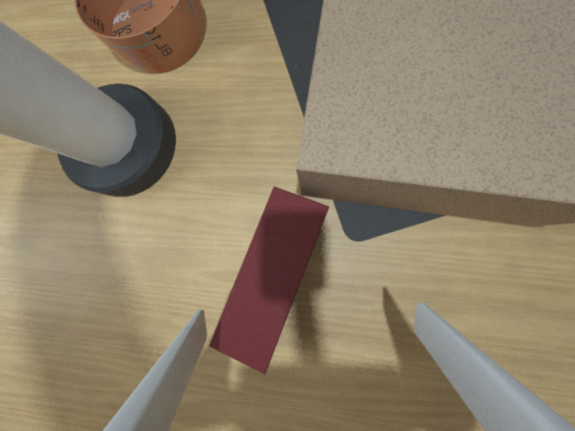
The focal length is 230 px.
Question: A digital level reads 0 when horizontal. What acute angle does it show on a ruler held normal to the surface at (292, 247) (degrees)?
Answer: 90

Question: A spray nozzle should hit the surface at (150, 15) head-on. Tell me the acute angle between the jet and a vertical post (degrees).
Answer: 0

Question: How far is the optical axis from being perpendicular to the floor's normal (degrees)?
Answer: 80

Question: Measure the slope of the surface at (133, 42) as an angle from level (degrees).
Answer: 89

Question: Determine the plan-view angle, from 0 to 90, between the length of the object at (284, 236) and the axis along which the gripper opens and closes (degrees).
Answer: 67

